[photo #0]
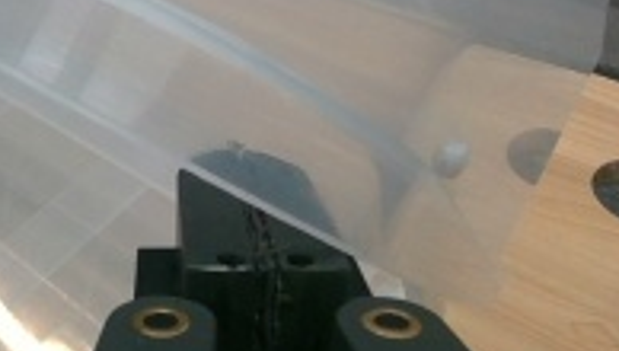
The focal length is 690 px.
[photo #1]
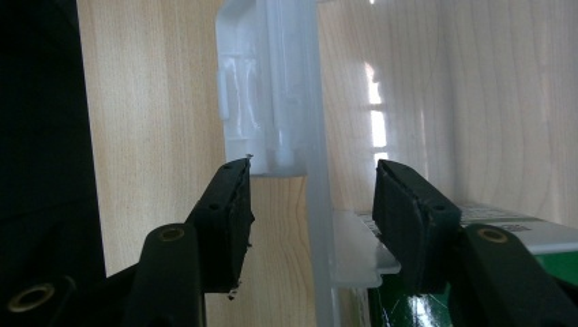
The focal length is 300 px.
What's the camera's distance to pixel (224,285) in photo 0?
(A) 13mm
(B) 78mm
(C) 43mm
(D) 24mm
B

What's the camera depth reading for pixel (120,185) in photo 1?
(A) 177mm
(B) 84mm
A

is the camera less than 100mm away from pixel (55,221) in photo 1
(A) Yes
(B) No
B

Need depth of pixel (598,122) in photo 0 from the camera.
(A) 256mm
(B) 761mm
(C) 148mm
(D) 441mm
D

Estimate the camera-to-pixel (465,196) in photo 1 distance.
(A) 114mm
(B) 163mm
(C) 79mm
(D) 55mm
B

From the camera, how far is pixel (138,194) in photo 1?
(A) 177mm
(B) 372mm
A

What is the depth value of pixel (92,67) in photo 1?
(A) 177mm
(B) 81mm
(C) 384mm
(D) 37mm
A

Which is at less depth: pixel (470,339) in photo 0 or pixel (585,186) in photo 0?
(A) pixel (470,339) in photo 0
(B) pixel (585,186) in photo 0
A

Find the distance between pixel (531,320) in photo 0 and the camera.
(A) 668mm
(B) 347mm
B

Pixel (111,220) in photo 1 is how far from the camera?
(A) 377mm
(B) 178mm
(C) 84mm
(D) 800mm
B

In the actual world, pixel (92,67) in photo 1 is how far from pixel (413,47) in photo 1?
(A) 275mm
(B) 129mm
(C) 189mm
C

